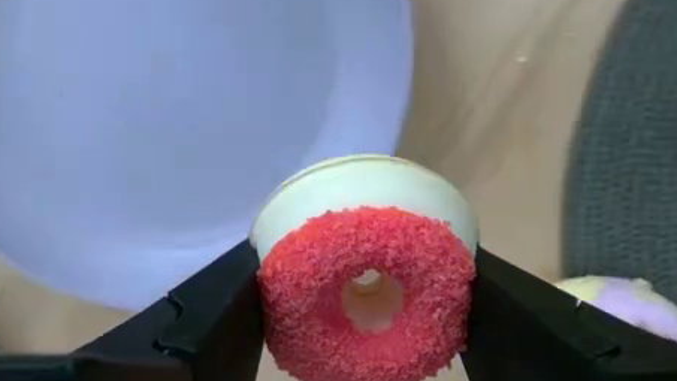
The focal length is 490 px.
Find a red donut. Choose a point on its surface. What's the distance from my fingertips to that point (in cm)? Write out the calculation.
Where the fingertips would meet: pixel (366, 263), depth ≈ 11.0 cm
Red donut: pixel (372, 359), depth ≈ 8.9 cm
Forward = object depth - fingertip depth = 8.9 - 11.0 = -2.1 cm
Right of the fingertips ≈ -0.1 cm
Down from the fingertips ≈ 1.4 cm
Distance = √(forward² + right² + down²) = √((-2.1)² + (-0.1)² + 1.4²) = 2.5 cm
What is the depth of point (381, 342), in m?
0.089
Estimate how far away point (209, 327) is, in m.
0.065
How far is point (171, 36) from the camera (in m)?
0.191
